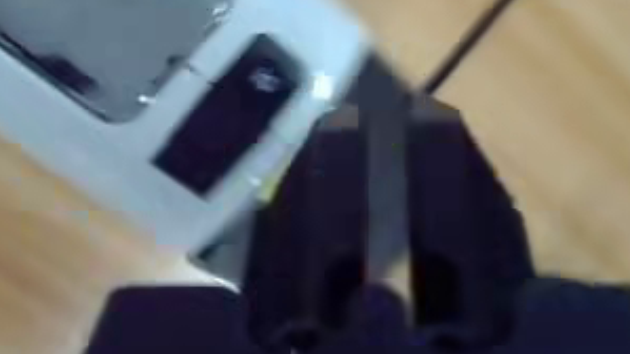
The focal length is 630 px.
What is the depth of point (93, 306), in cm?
37.3
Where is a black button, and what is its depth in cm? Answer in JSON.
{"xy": [247, 97], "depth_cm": 17.3}
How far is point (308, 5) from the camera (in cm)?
18.5
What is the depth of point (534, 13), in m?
0.438
